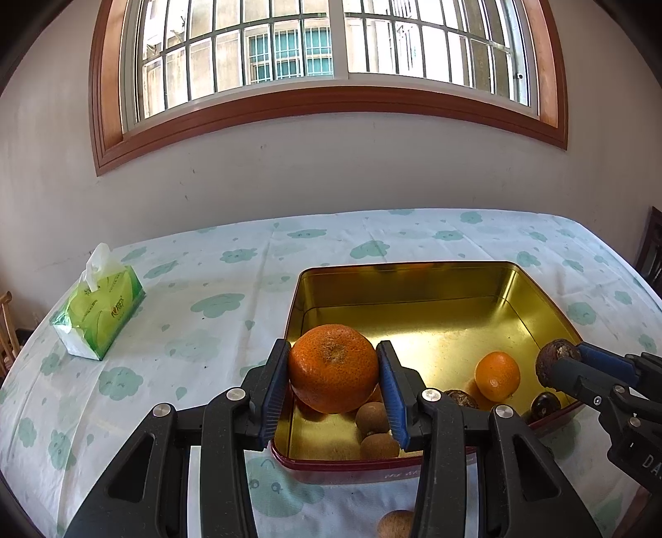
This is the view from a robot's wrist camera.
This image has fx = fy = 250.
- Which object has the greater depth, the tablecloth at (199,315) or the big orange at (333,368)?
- Farther: the tablecloth
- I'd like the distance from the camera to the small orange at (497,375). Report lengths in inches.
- I'd estimate 5.8 in.
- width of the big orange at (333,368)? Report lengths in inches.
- I'd put it at 1.5 in.
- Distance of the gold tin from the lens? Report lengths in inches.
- I'd say 10.1 in.
